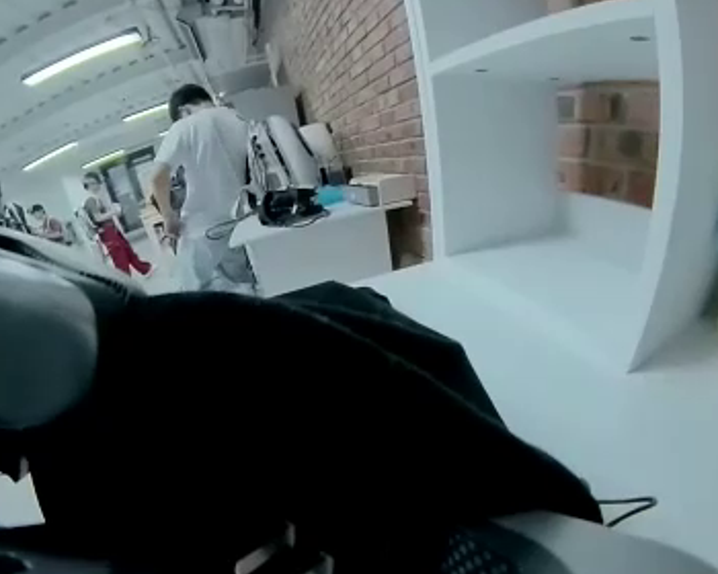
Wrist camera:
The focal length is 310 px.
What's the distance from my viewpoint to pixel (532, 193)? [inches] It's about 17.2 inches away.
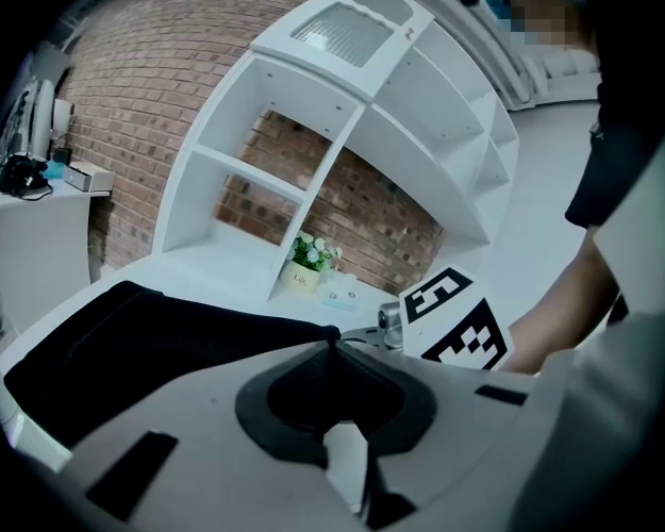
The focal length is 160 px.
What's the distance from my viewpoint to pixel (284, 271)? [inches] It's about 19.4 inches away.
